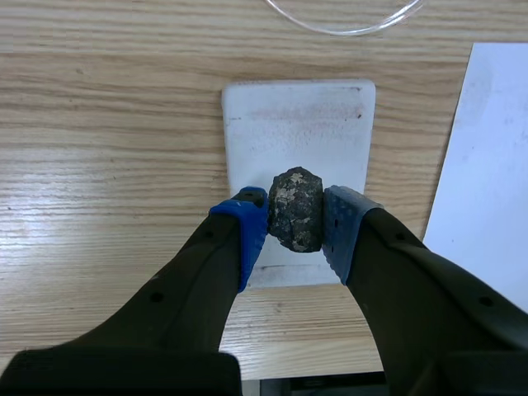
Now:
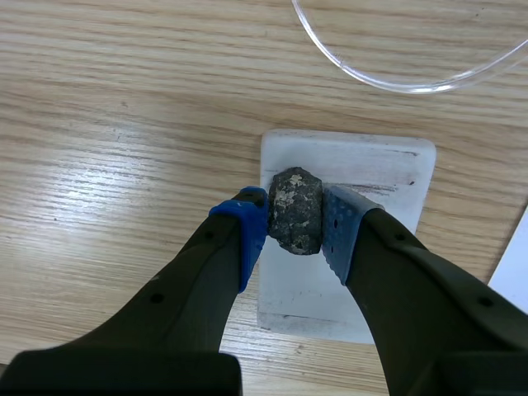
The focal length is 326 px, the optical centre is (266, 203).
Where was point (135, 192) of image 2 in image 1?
[98, 165]
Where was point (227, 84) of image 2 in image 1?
[183, 43]
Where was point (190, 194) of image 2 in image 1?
[155, 159]
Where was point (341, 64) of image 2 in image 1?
[287, 16]
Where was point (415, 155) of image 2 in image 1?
[359, 90]
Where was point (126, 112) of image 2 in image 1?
[82, 80]
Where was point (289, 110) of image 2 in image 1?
[244, 63]
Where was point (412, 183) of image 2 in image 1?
[359, 116]
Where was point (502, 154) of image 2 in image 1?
[426, 88]
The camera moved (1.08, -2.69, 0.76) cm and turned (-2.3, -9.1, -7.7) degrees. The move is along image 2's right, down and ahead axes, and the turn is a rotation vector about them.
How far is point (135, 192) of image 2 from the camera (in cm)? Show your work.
Same point in image 1: (98, 165)
Lens distortion: small
With the camera's turn undone = (98, 165) rotated by (2.3, 9.1, 7.7) degrees = (165, 137)
Disparity in y = 137 - 192 = -55 px
Pixels from centre = 137 - 203 = -66 px
Depth = (focal length × move down - pixels from centre × move ahead) / disparity = (326 × (-2.69) - (-66) × 0.76) / (-55) = (-876.94 - (-50.16)) / (-55) = -826.78 / (-55) = 15.0 cm
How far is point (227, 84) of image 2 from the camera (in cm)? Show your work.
Same point in image 1: (183, 43)
Lens distortion: small
With the camera's turn undone = (183, 43) rotated by (2.3, 9.1, 7.7) degrees = (258, 24)
Disparity in y = 24 - 84 = -60 px
Pixels from centre = 24 - 203 = -179 px
Depth = (focal length × move down - pixels from centre × move ahead) / disparity = (326 × (-2.69) - (-179) × 0.76) / (-60) = (-876.94 - (-136.04)) / (-60) = -740.9 / (-60) = 12.3 cm
